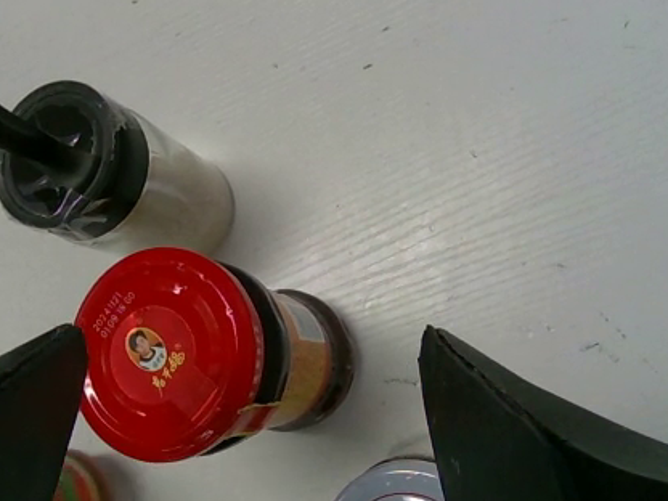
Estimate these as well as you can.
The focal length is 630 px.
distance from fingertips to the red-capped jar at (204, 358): 0.039 meters
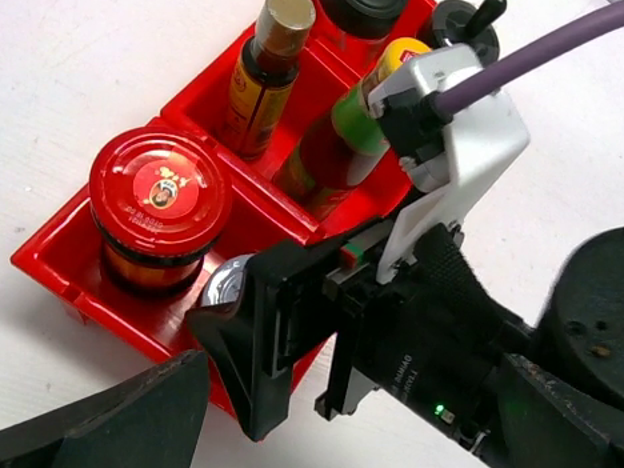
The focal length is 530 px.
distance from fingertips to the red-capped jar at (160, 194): 0.149 meters
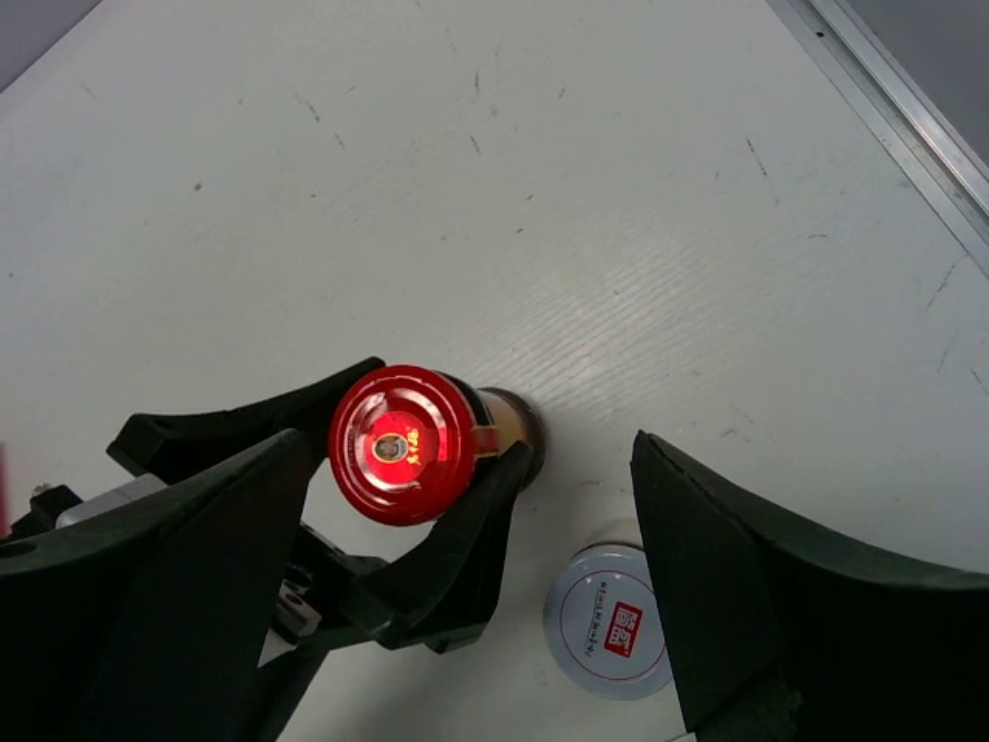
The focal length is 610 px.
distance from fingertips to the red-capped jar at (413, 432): 0.096 meters
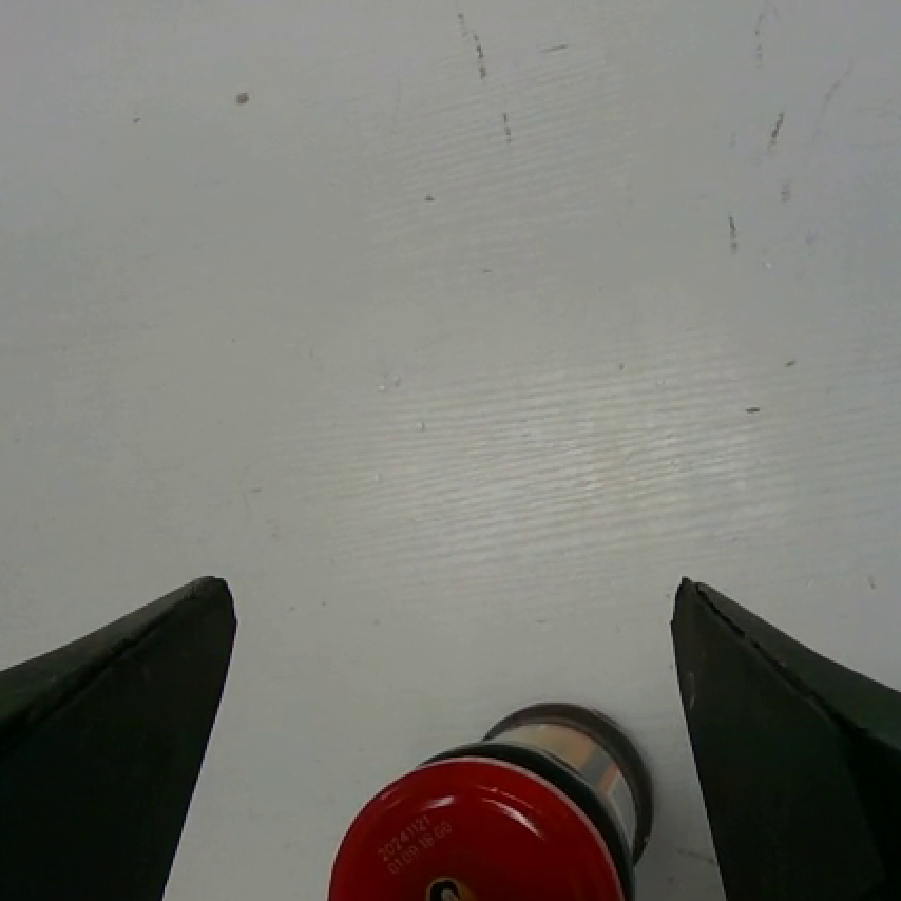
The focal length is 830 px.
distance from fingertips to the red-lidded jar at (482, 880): 0.068 meters
